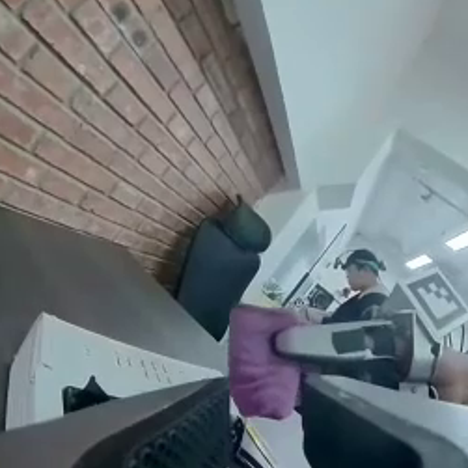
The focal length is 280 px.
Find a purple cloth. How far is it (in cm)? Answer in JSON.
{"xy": [265, 383], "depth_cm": 20.9}
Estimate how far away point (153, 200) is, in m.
0.837
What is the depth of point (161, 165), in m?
0.775
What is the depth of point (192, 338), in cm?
64.1
